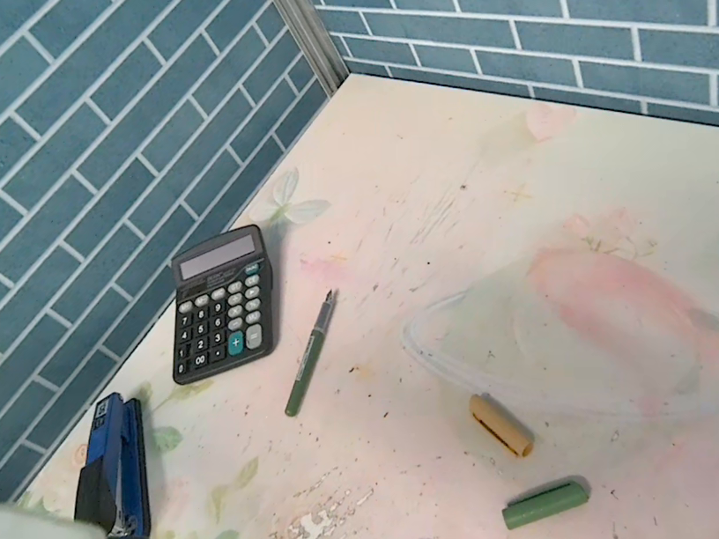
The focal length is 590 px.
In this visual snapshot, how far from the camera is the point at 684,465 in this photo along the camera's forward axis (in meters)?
0.400

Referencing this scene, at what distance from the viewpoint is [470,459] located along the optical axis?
463mm

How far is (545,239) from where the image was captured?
21.12 inches

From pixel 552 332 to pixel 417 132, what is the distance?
0.298 meters

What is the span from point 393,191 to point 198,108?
10.75 inches

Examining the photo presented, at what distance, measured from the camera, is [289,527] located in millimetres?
499

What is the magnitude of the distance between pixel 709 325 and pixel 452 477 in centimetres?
21.8

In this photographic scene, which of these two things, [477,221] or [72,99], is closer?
[477,221]

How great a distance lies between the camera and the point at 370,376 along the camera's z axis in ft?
1.778

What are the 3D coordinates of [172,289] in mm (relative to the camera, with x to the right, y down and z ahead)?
(-245, 24, 782)

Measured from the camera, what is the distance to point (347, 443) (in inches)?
20.32

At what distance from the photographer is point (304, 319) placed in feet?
2.010

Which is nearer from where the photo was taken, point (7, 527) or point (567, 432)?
point (7, 527)

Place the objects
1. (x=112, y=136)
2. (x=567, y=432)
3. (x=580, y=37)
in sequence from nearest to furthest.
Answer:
1. (x=567, y=432)
2. (x=580, y=37)
3. (x=112, y=136)

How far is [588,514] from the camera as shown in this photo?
0.410 metres

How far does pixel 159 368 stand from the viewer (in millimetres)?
667

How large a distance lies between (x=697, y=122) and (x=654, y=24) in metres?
0.106

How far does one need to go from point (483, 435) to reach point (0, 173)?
0.521 meters

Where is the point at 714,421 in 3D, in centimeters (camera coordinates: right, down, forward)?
(23.9, 9.5, 40.6)

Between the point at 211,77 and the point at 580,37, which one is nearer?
the point at 580,37

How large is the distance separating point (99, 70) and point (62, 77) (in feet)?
0.127

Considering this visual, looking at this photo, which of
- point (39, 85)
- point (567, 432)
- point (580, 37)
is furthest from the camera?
point (39, 85)

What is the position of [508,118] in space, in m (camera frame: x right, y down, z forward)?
(0.163, -0.154, 0.639)
